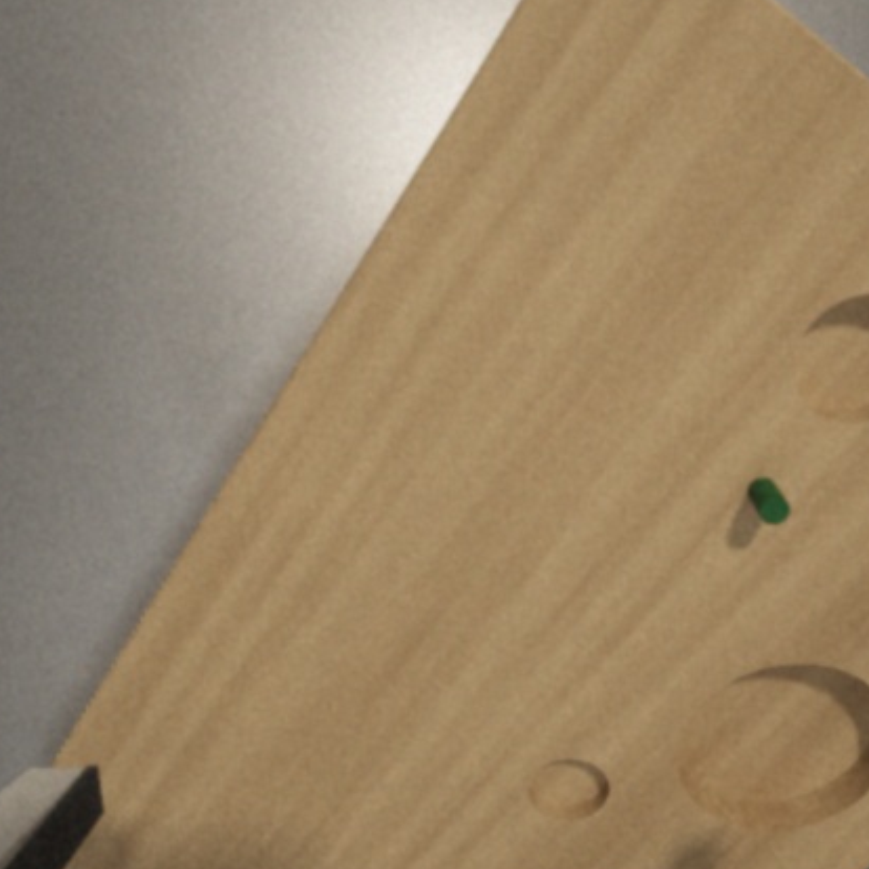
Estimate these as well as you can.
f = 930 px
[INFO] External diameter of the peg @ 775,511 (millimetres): 5
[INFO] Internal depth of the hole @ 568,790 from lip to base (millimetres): 4
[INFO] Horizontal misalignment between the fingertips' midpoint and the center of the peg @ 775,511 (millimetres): 44
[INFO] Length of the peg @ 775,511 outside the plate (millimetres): 7
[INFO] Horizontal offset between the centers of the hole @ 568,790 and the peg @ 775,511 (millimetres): 66
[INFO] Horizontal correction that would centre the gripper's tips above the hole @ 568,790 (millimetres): 44
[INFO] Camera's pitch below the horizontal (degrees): 67
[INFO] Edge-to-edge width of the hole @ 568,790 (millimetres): 15
